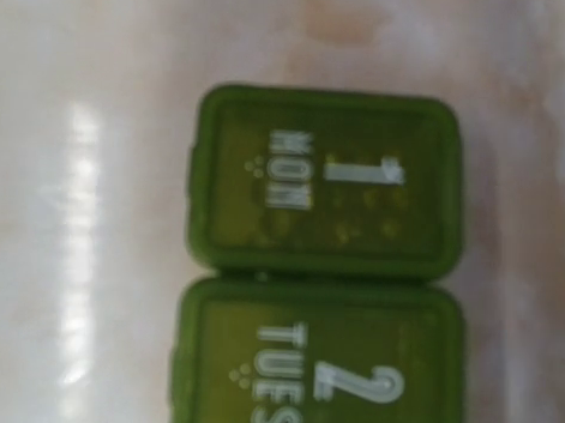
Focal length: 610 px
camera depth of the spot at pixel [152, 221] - 13cm
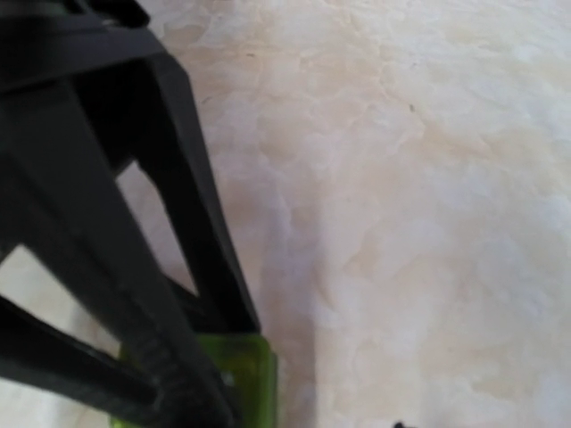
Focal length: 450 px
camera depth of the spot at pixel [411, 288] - 14cm
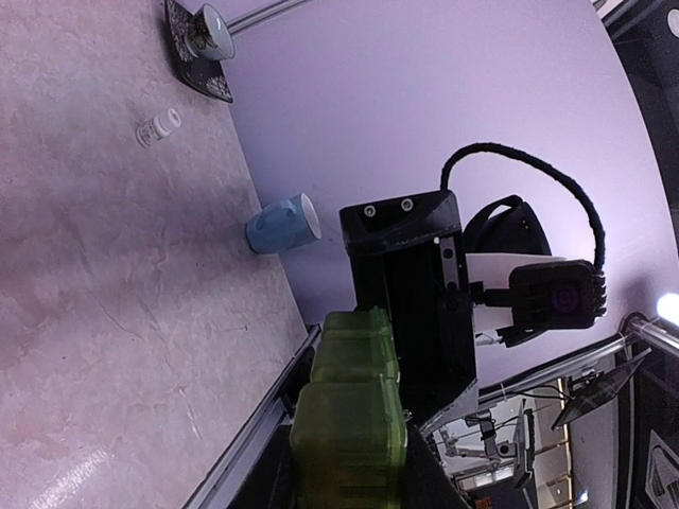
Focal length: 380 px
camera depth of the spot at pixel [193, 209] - 47cm
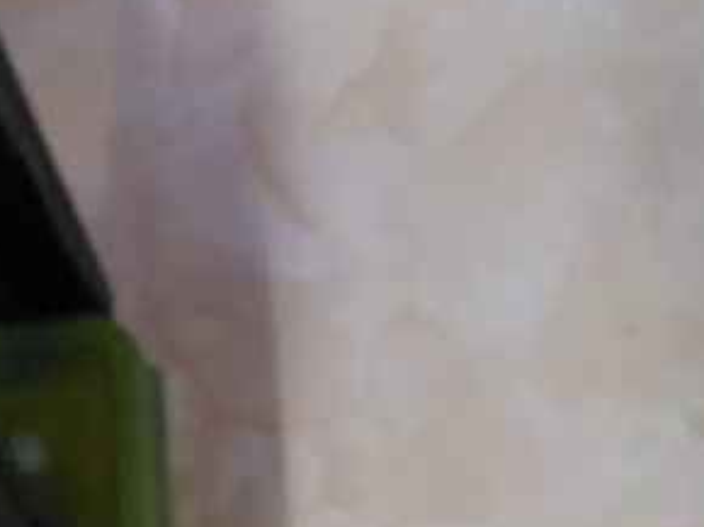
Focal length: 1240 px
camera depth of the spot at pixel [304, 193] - 14cm
